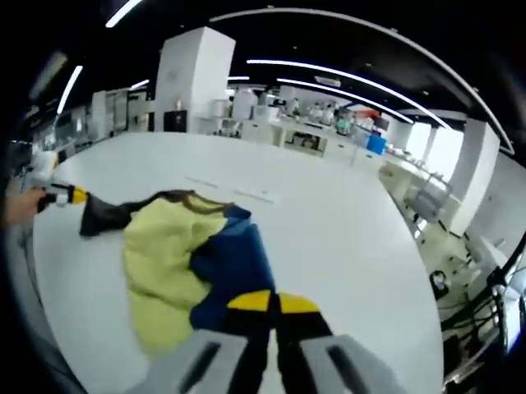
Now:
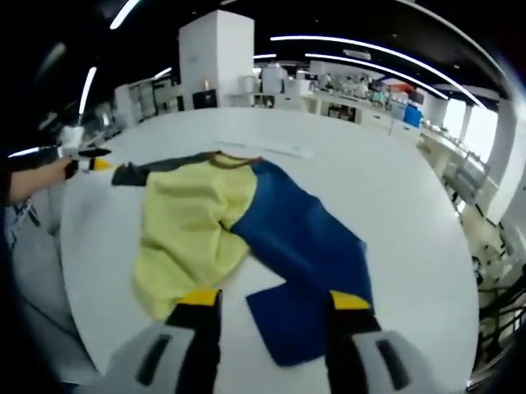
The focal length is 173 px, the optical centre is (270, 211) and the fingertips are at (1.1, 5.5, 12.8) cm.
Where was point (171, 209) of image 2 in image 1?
[152, 256]
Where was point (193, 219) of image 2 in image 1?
[173, 264]
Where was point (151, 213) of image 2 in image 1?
[133, 259]
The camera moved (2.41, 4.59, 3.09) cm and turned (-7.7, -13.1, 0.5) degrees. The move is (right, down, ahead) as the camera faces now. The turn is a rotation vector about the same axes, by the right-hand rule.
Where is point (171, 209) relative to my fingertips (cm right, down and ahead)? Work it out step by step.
Same point in image 1: (152, 256)
Lens distortion: too large to triangulate
Depth by eye ≈ 25.5 cm
Right of the camera ≈ -16.5 cm
Down from the camera ≈ -0.3 cm
From the fingertips = (right, down, depth) − fingertips = (-16.5, -0.3, 25.5) − (1.1, 5.5, 12.8) = (-17.6, -5.8, 12.7) cm
If I closed now, would that point be between the fingertips? no
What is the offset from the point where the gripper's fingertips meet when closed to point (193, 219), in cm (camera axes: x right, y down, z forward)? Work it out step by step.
Same point in image 1: (173, 264)
Lens distortion: too large to triangulate
Depth by eye ≈ 21.7 cm
Right of the camera ≈ -10.4 cm
Down from the camera ≈ 1.1 cm
From the fingertips = (right, down, depth) − fingertips = (-10.4, 1.1, 21.7) − (1.1, 5.5, 12.8) = (-11.5, -4.4, 8.9) cm
If I closed now, would that point be between the fingertips? no
